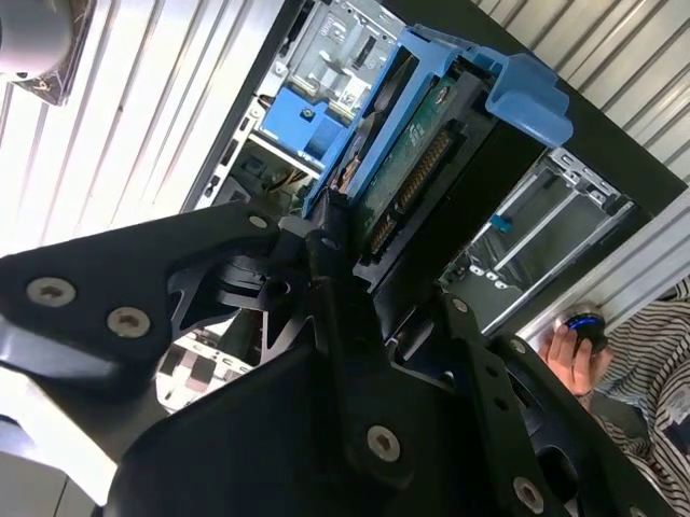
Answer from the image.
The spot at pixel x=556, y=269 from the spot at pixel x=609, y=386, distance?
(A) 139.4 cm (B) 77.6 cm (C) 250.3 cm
(B)
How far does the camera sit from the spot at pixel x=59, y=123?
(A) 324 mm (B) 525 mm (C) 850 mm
(B)
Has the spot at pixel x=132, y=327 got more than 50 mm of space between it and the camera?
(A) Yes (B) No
(A)
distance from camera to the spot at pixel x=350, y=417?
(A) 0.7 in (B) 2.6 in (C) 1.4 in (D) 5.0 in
(B)
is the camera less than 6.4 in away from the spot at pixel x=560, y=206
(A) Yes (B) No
(B)
